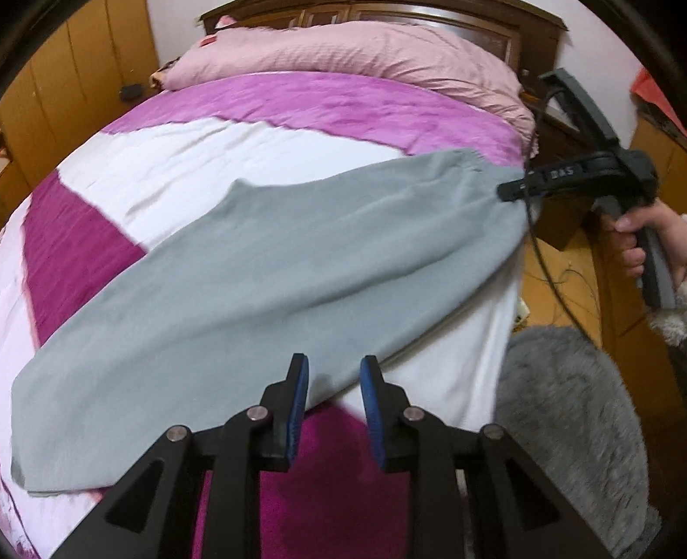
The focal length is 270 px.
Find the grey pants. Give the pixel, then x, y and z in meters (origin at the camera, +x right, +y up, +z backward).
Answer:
(278, 267), at (-0.048, 0.009, -0.194)

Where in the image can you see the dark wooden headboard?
(509,27)

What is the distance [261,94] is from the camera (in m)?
0.514

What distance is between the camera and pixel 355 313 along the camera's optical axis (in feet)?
0.552

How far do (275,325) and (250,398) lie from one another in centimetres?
4.9

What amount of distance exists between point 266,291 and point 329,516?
0.148m

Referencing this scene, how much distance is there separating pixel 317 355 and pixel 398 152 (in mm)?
272

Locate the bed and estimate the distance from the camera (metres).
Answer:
[265,140], 0.341 metres

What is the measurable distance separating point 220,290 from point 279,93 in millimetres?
564

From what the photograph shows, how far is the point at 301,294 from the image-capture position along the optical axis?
176 millimetres

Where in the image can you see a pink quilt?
(365, 53)

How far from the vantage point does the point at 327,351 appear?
152mm

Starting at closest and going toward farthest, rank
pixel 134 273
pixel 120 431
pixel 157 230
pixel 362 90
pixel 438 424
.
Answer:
pixel 438 424 → pixel 120 431 → pixel 134 273 → pixel 157 230 → pixel 362 90

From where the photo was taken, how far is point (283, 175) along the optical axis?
27.9 cm

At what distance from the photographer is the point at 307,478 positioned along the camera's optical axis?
0.110 metres

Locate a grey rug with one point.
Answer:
(565, 414)

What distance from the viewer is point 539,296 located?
29.59 inches

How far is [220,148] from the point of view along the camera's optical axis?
0.335 m

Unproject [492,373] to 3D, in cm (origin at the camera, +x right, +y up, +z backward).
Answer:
(10.3, -6.3, -15.4)

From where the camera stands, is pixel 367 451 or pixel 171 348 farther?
pixel 171 348

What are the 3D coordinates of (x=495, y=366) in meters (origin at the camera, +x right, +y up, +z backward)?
(0.108, -0.059, -0.158)

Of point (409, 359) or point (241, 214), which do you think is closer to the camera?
point (409, 359)
